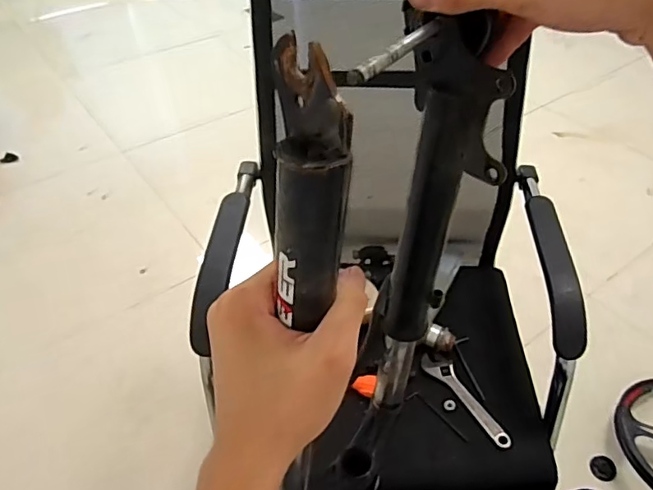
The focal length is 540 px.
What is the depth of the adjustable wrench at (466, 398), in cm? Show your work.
Edge pixels: (425, 354), (512, 444)
Real span parallel to the image plane ≈ 19.5 cm
Span in pixels = sqrt((512 - 425)^2 + (444 - 354)^2) = 125 px
Depth = focal length * real span / span in pixels = 540 * 19.5 / 125 = 84.2 cm
